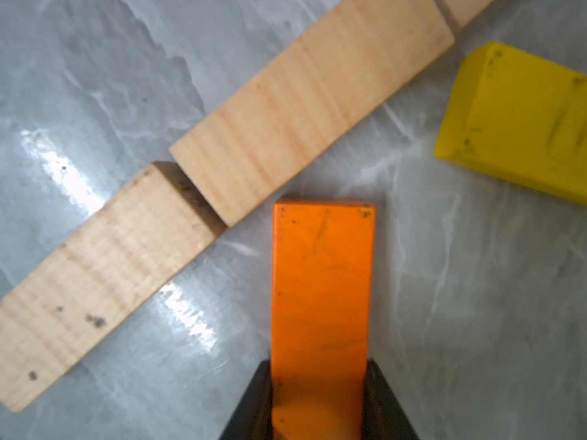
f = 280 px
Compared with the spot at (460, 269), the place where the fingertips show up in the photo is lower.
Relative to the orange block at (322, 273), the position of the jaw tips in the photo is lower.
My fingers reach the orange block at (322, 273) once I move 0.1 in to the right, 1.6 in up and 0.0 in forward.
